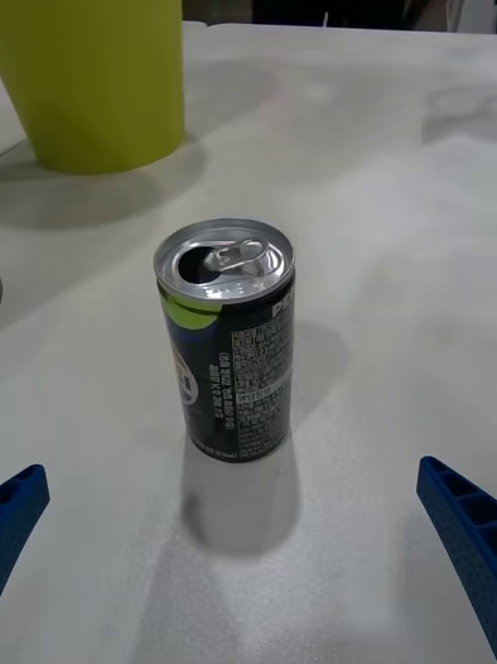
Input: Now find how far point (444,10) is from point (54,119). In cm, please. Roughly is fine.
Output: Somewhere around 267 cm.
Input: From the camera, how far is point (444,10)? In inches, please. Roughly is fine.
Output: Roughly 95 in from the viewpoint.
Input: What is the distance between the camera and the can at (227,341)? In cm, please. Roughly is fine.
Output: About 18 cm from the camera.
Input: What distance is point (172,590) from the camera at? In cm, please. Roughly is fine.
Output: 20 cm.
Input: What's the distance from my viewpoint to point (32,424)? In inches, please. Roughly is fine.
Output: 10 in, roughly.
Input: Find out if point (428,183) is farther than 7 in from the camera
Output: yes
